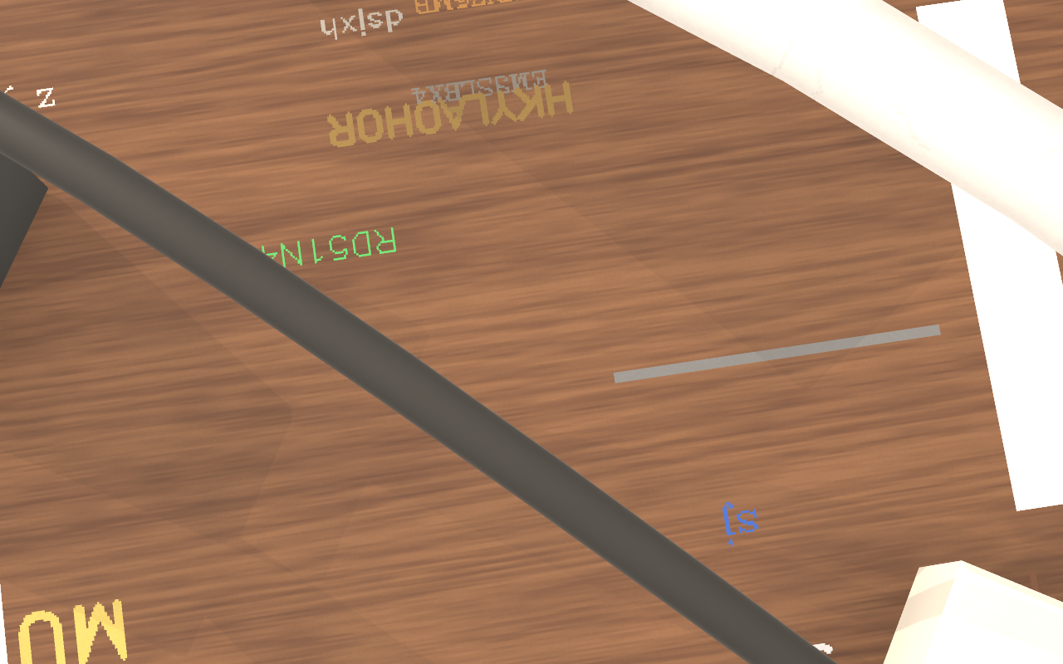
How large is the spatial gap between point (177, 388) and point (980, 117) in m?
0.340

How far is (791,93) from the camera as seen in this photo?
1.643 feet

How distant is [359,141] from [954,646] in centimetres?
21.9

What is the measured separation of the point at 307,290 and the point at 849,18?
0.095 m

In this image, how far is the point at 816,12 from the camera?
181mm

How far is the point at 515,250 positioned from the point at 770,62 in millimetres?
308

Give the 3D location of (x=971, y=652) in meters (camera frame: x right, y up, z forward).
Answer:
(0.109, -0.080, 0.423)

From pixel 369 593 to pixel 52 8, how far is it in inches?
7.74

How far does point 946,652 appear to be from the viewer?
1.388 feet

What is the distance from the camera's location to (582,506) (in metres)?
0.248

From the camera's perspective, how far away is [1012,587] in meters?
0.426

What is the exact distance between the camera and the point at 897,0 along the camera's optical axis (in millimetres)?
506

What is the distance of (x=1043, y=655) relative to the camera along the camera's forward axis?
42.3 cm

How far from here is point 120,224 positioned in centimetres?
24.7

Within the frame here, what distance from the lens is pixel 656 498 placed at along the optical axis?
18.89 inches

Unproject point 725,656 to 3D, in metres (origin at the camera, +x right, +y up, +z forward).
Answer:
(0.054, -0.090, 0.472)

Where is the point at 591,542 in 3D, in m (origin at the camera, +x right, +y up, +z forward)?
(0.009, -0.031, 0.250)

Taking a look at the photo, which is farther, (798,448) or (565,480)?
(798,448)

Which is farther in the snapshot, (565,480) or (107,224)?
(107,224)
